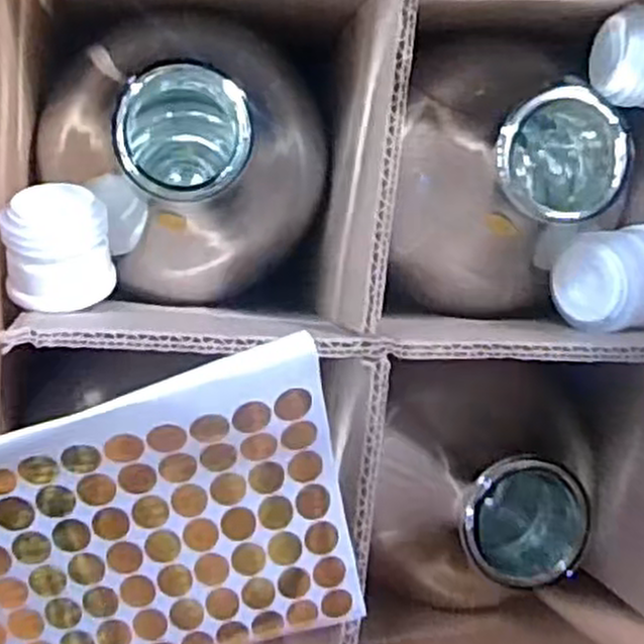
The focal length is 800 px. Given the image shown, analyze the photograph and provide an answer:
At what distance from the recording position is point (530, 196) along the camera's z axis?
338 millimetres

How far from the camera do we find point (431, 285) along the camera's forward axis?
1.277ft

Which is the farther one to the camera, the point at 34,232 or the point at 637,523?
the point at 637,523

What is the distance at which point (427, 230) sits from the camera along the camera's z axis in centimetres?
37.3

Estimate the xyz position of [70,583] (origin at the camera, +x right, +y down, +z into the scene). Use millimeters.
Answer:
(-84, 87, 263)

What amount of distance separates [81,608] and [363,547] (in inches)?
4.03

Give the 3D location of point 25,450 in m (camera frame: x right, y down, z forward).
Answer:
(-0.085, 0.037, 0.222)

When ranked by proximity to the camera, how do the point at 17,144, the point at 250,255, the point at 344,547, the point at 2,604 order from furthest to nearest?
the point at 250,255
the point at 17,144
the point at 344,547
the point at 2,604

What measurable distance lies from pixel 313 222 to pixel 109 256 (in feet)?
0.339

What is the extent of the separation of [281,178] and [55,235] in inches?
3.95

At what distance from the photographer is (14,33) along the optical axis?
306 millimetres

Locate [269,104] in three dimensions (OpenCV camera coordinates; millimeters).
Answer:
(-22, -90, 325)

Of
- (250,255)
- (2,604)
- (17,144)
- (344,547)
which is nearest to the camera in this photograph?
(2,604)

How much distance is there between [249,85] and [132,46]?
0.234 feet

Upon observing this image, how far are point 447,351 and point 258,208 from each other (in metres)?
0.106

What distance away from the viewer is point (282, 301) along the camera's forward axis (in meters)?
0.405

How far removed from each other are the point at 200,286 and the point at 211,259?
1.3cm

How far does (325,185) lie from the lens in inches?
14.80

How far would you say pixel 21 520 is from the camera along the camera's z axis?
242 mm

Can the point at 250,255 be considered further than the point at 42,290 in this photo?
Yes

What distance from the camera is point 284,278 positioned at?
1.300 ft

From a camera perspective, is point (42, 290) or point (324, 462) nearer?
point (324, 462)

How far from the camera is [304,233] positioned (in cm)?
37.9
